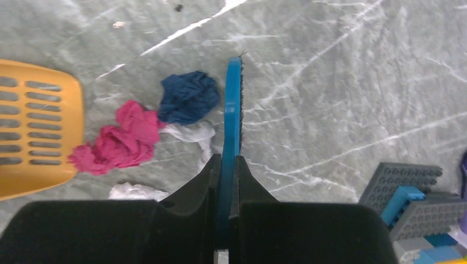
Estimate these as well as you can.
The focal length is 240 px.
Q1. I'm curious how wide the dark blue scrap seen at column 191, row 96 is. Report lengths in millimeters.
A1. approximately 50 mm

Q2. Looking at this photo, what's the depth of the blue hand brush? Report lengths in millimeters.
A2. approximately 134 mm

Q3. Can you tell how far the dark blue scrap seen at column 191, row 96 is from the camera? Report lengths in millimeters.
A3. approximately 197 mm

